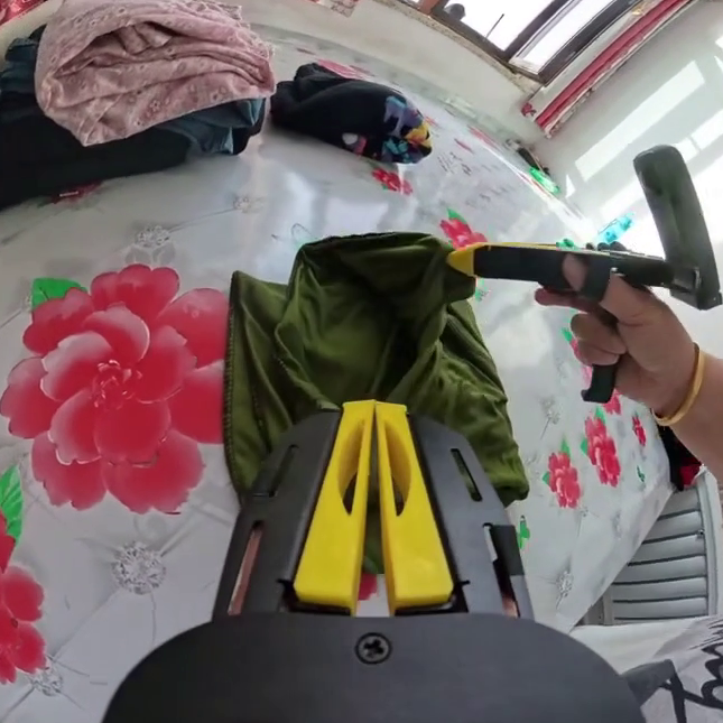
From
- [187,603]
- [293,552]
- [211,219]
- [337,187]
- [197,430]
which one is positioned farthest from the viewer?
[337,187]

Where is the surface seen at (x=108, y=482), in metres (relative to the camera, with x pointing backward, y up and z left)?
(-0.147, -0.067, 0.157)

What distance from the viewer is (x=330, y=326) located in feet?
0.860

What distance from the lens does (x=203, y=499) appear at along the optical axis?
0.168 meters

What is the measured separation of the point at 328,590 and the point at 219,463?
15.4 centimetres

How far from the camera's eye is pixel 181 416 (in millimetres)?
187

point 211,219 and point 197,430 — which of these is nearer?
point 197,430

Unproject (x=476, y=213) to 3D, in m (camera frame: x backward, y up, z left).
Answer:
(-0.598, 0.315, -0.234)

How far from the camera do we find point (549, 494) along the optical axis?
299mm

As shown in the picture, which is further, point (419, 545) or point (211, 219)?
point (211, 219)

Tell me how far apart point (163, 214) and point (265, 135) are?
26.0cm

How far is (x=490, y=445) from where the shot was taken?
25.8 centimetres

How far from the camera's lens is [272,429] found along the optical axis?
0.655 feet

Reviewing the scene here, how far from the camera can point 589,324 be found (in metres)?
0.181

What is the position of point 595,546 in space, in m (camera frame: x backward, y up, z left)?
(-0.293, -0.234, -0.308)

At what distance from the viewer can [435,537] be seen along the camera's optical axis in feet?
0.219

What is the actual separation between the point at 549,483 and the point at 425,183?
555 mm

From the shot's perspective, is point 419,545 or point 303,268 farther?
point 303,268

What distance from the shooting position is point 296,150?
42.2cm

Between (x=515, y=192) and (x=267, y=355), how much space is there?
1042mm

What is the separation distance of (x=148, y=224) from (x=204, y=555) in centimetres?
28.6

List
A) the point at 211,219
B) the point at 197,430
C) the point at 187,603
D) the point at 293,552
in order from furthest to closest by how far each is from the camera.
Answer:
the point at 211,219 > the point at 197,430 > the point at 187,603 > the point at 293,552

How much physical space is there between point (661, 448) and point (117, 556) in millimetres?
1048
